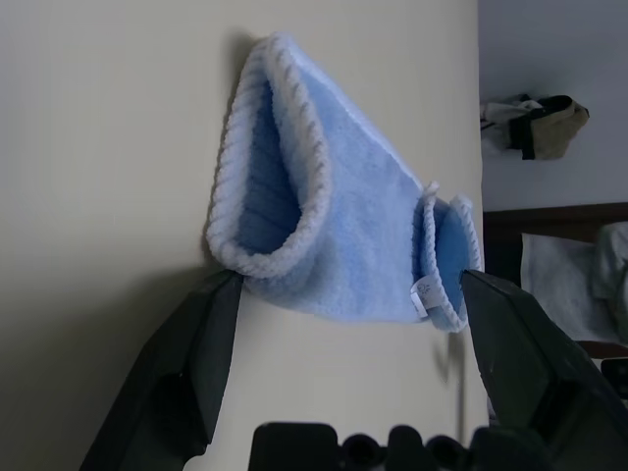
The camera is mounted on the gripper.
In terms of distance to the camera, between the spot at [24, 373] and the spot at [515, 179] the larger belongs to the spot at [515, 179].
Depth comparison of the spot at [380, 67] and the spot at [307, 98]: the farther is the spot at [380, 67].
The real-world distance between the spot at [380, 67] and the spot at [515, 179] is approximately 2095 mm.
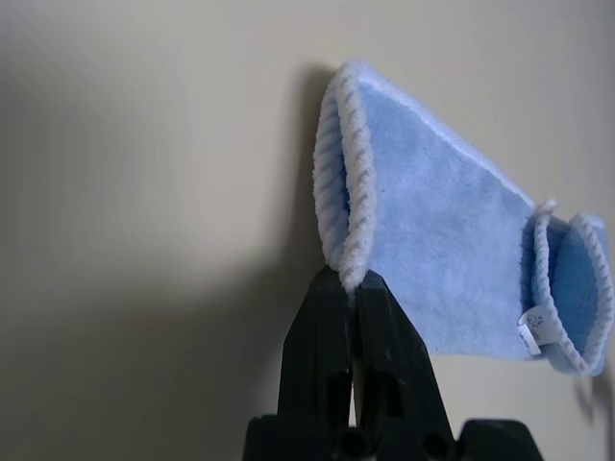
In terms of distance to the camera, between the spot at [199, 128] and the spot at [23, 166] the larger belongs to the spot at [199, 128].
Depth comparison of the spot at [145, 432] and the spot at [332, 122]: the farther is the spot at [332, 122].
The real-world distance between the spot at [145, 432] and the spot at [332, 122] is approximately 108 mm.
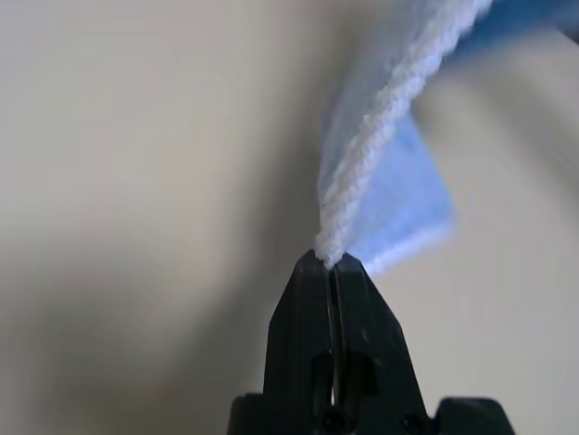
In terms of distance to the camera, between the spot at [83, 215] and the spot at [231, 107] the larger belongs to the spot at [231, 107].
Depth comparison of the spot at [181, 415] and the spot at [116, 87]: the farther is the spot at [116, 87].
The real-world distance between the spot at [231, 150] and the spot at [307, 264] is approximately 108 mm.
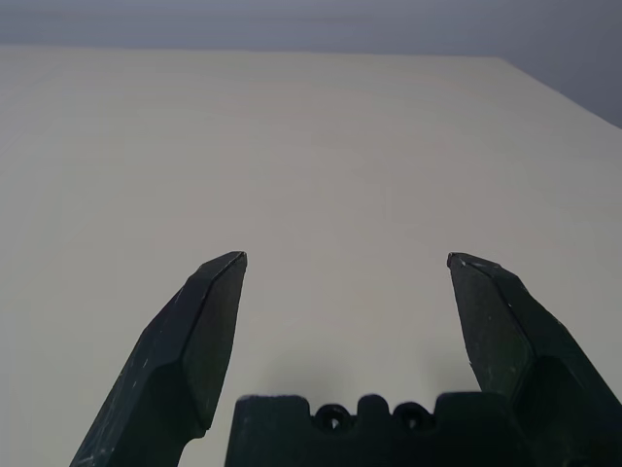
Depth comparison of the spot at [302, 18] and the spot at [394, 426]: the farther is the spot at [302, 18].
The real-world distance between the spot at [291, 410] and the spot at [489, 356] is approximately 59 mm.
